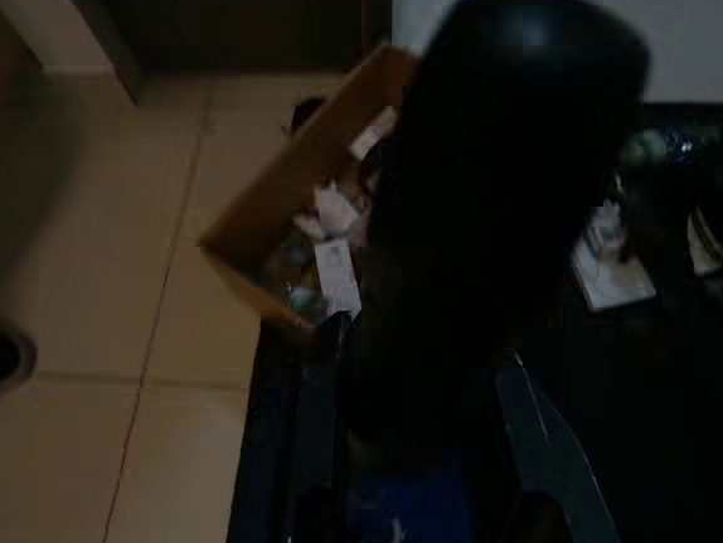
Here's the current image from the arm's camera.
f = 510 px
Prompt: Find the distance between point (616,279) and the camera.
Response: The depth is 633 mm.

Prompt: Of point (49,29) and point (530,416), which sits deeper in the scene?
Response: The farther one is point (49,29).

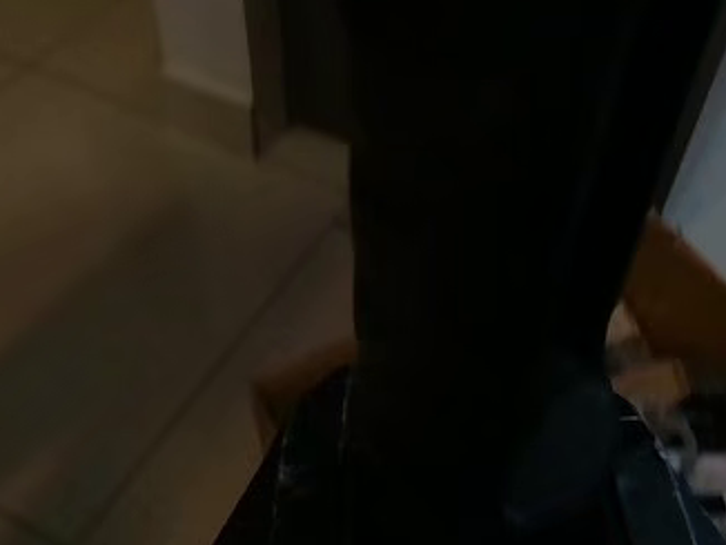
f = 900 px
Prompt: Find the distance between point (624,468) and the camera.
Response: The depth is 74 mm.

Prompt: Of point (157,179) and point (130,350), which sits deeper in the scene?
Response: The farther one is point (157,179).

